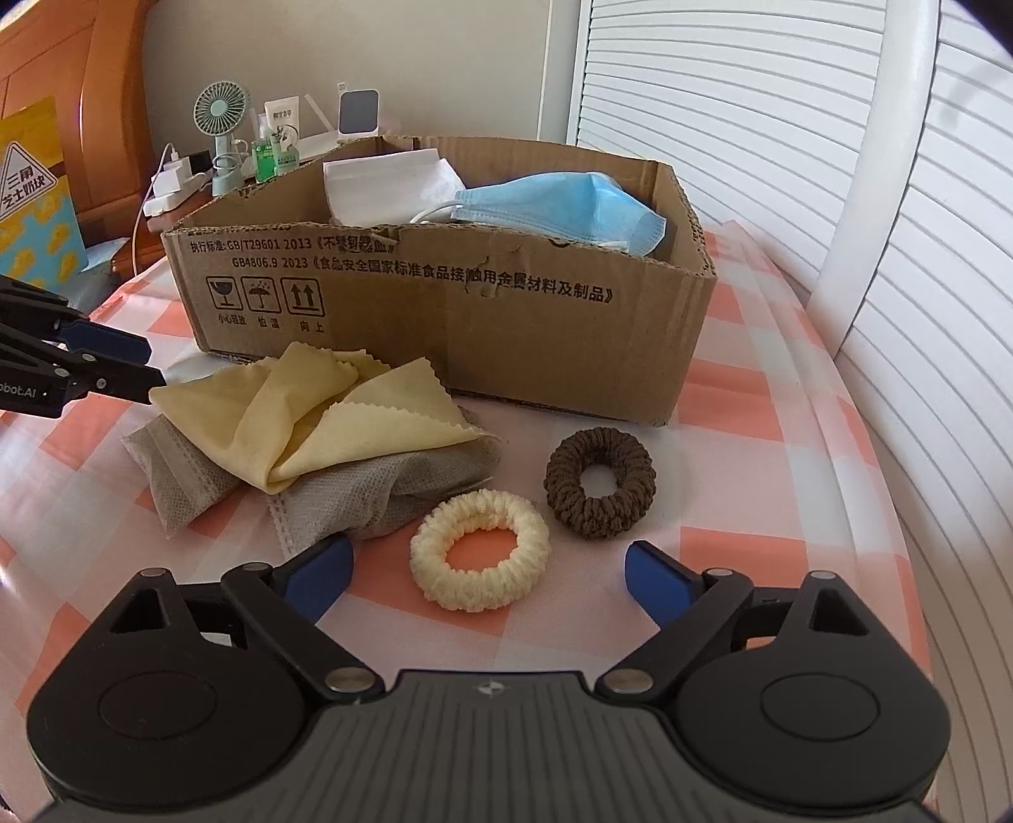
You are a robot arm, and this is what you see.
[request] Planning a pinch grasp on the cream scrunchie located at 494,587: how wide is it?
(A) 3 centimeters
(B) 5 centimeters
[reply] (B) 5 centimeters
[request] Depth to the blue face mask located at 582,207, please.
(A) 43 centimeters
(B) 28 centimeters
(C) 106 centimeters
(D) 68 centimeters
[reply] (B) 28 centimeters
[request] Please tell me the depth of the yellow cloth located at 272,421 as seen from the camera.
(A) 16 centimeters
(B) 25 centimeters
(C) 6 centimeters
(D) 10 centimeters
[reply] (A) 16 centimeters
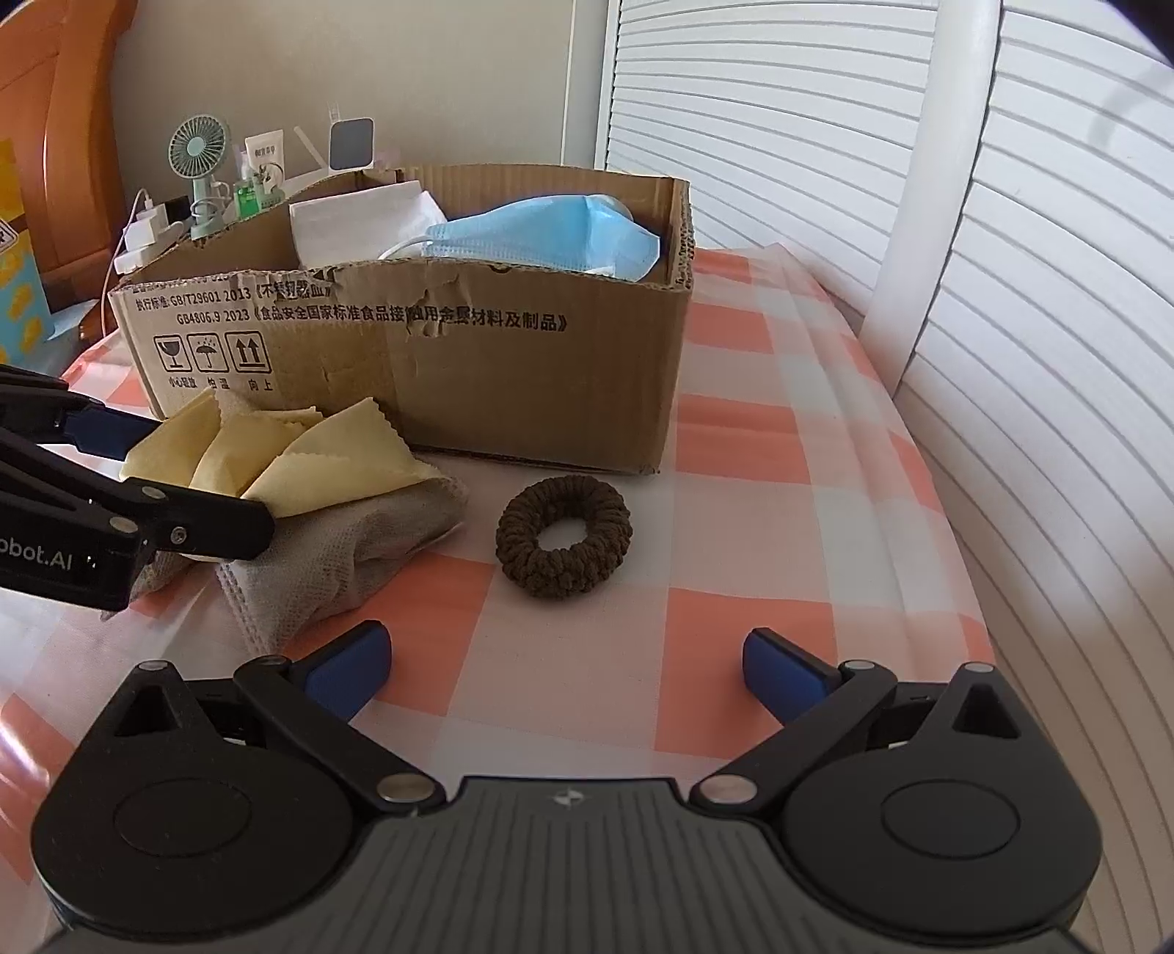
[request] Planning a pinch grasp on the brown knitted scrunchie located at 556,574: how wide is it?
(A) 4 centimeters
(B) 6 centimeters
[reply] (A) 4 centimeters
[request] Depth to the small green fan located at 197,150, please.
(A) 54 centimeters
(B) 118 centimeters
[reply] (A) 54 centimeters
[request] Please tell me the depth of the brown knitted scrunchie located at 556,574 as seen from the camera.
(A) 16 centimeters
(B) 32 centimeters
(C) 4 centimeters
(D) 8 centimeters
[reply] (A) 16 centimeters
